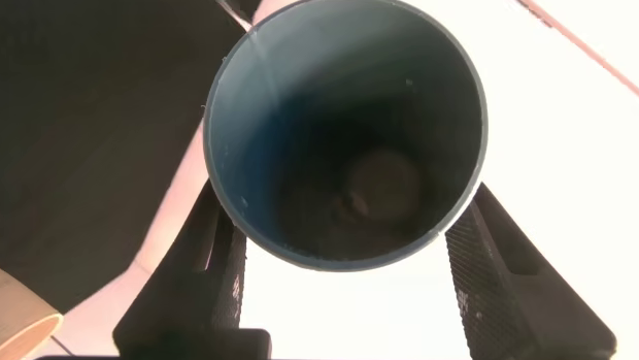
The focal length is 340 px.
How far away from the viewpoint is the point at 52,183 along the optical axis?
1.092 feet

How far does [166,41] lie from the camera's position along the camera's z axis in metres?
0.33

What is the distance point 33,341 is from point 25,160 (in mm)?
189

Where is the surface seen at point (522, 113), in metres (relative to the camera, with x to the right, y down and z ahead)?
(0.264, -0.086, 0.433)

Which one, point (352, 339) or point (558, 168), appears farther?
point (352, 339)

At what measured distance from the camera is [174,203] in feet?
2.19

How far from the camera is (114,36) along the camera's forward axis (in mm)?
272

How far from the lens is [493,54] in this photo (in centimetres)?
41.9

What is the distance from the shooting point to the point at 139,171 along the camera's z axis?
0.47m

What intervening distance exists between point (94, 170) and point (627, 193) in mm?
666

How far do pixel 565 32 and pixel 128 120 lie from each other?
0.51 m

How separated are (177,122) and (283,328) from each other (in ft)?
1.42

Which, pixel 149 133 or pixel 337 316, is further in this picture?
pixel 337 316

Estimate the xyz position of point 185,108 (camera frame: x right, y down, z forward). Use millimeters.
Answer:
(-180, -95, 448)

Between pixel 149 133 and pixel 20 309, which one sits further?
pixel 149 133

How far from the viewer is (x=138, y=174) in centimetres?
46.8

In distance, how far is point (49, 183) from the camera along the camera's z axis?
1.083ft

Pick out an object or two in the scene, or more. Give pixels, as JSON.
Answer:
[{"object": "teal-green cup", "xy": [343, 128]}]
